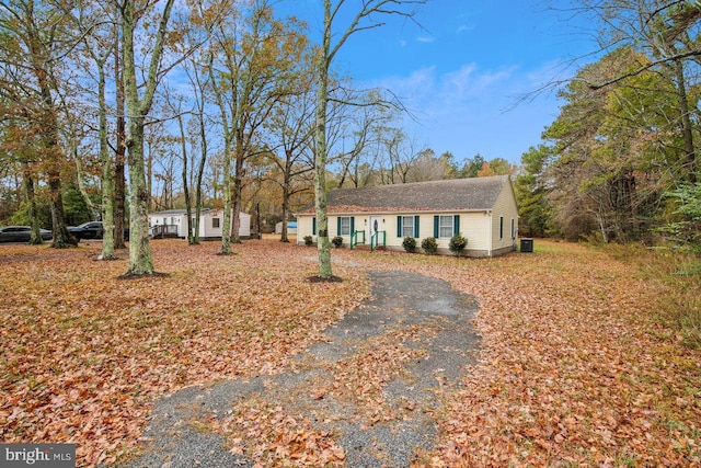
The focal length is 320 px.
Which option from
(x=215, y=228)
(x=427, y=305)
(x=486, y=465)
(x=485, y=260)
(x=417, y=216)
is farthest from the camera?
(x=215, y=228)

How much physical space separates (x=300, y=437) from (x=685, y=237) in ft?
38.0

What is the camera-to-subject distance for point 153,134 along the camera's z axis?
1742cm

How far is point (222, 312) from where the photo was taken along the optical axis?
20.0 ft

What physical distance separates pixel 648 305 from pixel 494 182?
12114mm

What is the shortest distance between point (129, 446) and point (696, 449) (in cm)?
492

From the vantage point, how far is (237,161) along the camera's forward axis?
21047 millimetres

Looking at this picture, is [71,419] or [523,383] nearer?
[71,419]

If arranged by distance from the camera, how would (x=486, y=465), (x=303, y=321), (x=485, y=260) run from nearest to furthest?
(x=486, y=465) < (x=303, y=321) < (x=485, y=260)

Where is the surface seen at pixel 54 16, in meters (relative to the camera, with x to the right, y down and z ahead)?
(-10.29, -7.53, 10.98)

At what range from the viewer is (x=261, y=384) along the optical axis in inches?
150

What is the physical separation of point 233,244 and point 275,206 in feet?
77.5

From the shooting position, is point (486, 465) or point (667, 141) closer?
point (486, 465)

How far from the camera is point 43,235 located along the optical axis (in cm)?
2066

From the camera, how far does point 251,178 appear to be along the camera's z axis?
81.3 feet

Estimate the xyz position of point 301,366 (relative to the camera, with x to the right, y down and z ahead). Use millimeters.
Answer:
(-661, 1798, 4289)

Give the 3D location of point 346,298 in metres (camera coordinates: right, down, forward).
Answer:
(-0.09, 1.55, 7.57)

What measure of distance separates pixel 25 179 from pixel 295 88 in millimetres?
15027

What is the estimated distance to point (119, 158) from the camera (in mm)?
13867

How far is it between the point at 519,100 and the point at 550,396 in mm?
4675

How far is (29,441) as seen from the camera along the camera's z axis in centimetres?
278

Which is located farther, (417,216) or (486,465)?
(417,216)

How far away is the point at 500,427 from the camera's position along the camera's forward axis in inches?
119
